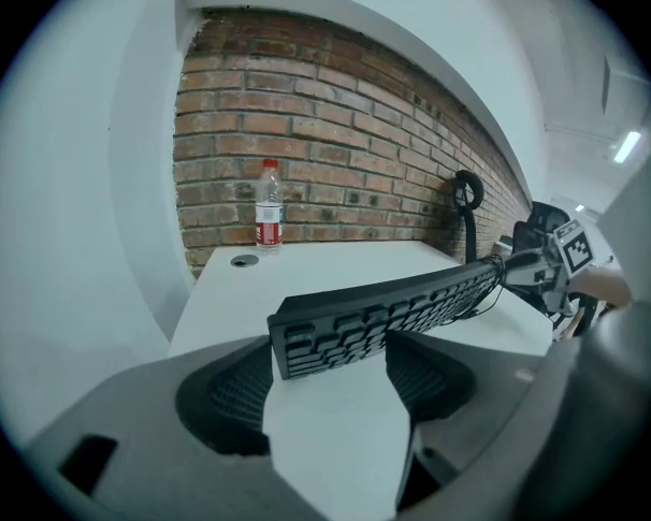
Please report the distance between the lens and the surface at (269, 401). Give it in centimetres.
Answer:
12.4 centimetres.
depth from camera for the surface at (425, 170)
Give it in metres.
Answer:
0.540 metres.
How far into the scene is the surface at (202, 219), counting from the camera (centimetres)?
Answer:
36.1 centimetres.
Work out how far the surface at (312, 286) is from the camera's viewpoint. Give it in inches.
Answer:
12.0 inches.
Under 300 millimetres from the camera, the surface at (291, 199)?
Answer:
Nope.
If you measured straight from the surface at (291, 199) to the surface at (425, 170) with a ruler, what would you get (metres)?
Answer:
0.543 metres.
